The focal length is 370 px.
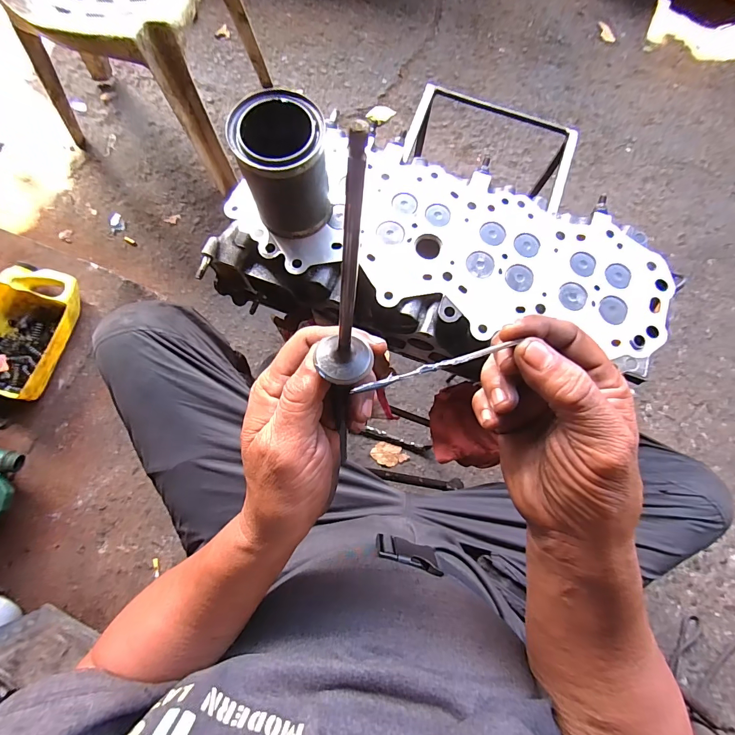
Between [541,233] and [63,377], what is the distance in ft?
3.34

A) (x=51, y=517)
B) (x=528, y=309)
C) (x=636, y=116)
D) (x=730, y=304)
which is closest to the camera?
(x=528, y=309)

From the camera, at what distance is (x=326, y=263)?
407 mm

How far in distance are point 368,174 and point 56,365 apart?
85.3cm

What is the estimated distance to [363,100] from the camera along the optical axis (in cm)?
111.1

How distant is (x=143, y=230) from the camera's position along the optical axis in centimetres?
100.9

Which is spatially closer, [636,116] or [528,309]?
[528,309]

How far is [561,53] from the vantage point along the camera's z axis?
1143 mm

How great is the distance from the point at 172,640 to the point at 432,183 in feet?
1.58

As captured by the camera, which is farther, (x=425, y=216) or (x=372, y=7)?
(x=372, y=7)

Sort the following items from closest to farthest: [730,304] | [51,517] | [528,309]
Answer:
[528,309] < [51,517] < [730,304]

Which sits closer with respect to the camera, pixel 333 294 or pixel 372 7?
pixel 333 294

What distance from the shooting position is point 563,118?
3.636 ft

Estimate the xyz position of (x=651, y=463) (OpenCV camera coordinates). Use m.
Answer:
(0.373, 0.126, 0.492)

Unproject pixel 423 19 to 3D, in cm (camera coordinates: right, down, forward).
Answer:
(17.5, -108.2, 116.5)

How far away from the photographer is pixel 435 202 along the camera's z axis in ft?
1.40

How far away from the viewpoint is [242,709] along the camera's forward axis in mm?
212

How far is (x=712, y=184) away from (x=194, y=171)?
1.44m

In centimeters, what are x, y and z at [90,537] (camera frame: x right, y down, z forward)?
(-61.3, 37.6, 82.8)

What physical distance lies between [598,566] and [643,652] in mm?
85

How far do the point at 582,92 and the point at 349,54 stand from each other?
706 mm

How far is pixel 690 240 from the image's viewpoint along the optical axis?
1009 mm

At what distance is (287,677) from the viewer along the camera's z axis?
225mm
